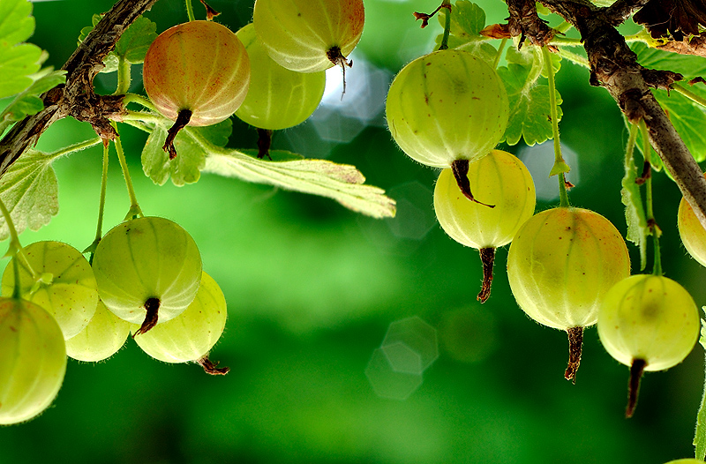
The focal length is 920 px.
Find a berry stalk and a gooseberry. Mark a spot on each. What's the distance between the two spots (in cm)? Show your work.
Berry stalk: at (554, 130), depth: about 13.4 cm
Gooseberry: at (566, 271), depth: about 11.7 cm
Difference across the image: about 2.0 cm
Depth difference = 13.4 - 11.7 = 1.7 cm
Straight-line distance = sqrt(difference across the image^2 + depth difference^2) = sqrt(2.0^2 + 1.7^2) = 2.6 cm
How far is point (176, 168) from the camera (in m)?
0.158
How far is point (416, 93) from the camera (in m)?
0.116
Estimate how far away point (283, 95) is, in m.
0.132
